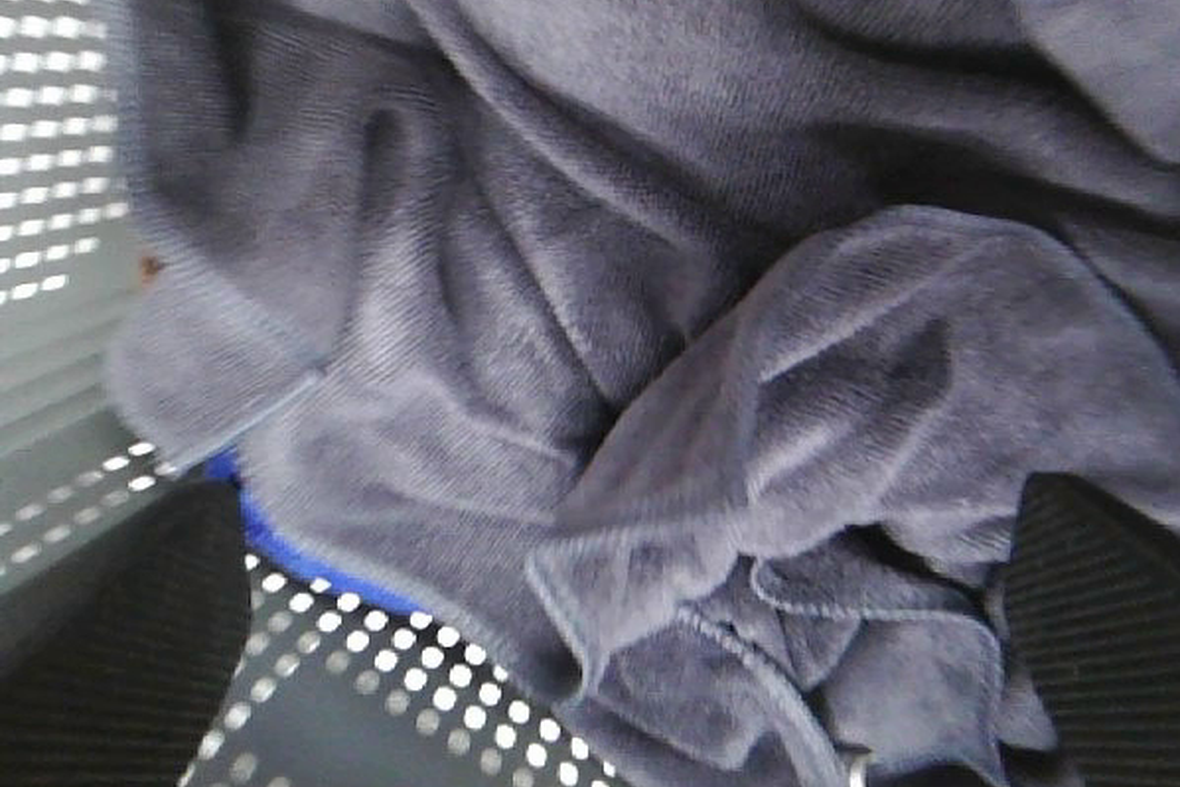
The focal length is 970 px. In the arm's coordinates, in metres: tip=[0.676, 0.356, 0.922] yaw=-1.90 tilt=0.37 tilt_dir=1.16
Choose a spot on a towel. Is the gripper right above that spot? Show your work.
Towel: pixel (691, 257)
Where the gripper would land: (753, 354)
Offset right in the picture ≈ -0.023 m
Offset up in the picture ≈ 0.006 m
Picture right, in the arm's axes = (cos(yaw), sin(yaw)) = (cos(-1.90), sin(-1.90)) = (-0.323, -0.946)
Picture up, in the arm's axes = (-sin(yaw), cos(yaw)) = (0.946, -0.323)
Move = offset right × picture right + offset up × picture up = -0.023 × (-0.323, -0.946) + 0.006 × (0.946, -0.323) = (0.013, 0.020) m
Target = tip + move = (0.676, 0.356) + (0.013, 0.020) = (0.689, 0.376) m
Length of the move = √(0.013² + 0.020²) = 0.024 m
Lined up (within 0.02 m)? 0.024 ≥ 0.02, so no
